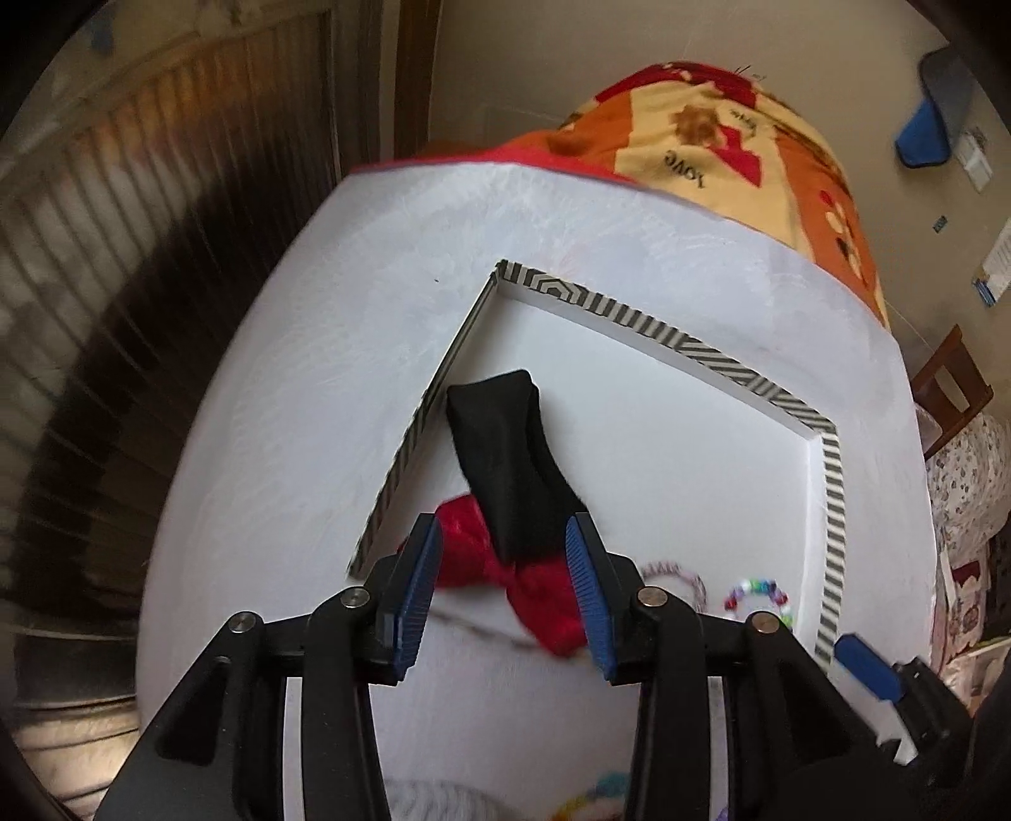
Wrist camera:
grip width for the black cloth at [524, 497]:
4.6 cm
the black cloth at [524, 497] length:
10.2 cm
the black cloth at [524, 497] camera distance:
18.6 cm
